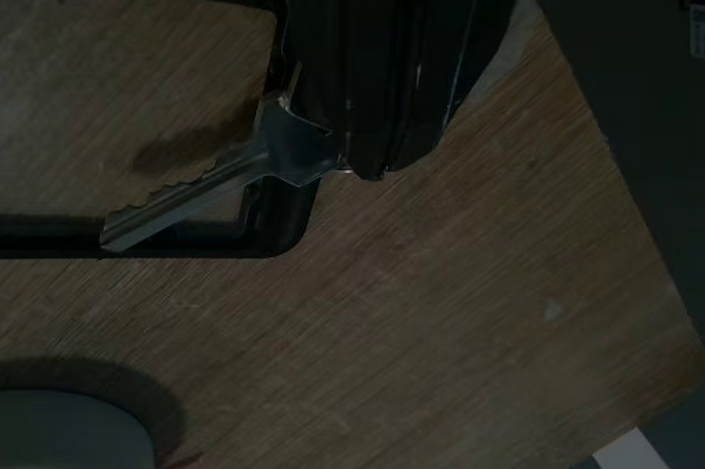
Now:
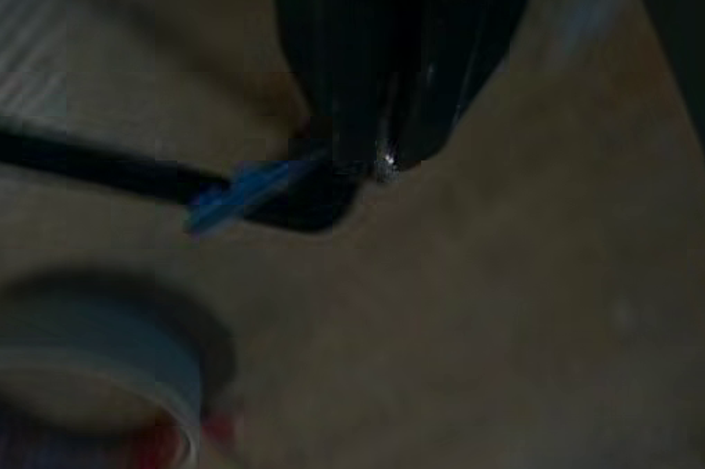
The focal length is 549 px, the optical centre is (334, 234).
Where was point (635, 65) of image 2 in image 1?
[551, 92]
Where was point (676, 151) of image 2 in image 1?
[592, 162]
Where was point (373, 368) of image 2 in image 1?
[325, 399]
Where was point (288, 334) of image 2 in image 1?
[236, 385]
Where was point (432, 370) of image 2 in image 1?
[383, 389]
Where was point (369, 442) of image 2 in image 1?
[328, 462]
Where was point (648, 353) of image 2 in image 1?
[578, 337]
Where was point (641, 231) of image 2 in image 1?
[566, 236]
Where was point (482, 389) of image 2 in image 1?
[431, 396]
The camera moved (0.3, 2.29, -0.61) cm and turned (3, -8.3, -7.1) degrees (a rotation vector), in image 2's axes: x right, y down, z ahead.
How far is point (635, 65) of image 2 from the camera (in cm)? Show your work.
Same point in image 1: (551, 92)
Lens distortion: small
Without the rotation = (551, 92) rotated by (-3, 8.3, 7.1) degrees = (662, 148)
Shift in y = 148 - 65 = 83 px
Pixels from centre = 148 - 234 = -86 px
Depth = (focal length × move down - pixels from centre × move ahead) / shift = (549 × 2.29 - (-86) × (-0.61)) / 83 = (1257.21 - 52.46) / 83 = 1204.75 / 83 = 14.5 cm
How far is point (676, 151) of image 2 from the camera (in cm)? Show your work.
Same point in image 1: (592, 162)
Lens distortion: small
Without the rotation = (592, 162) rotated by (-3, 8.3, 7.1) degrees = (701, 226)
Shift in y = 226 - 151 = 75 px
Pixels from centre = 226 - 234 = -8 px
Depth = (focal length × move down - pixels from centre × move ahead) / shift = (549 × 2.29 - (-8) × (-0.61)) / 75 = (1257.21 - 4.88) / 75 = 1252.33 / 75 = 16.7 cm
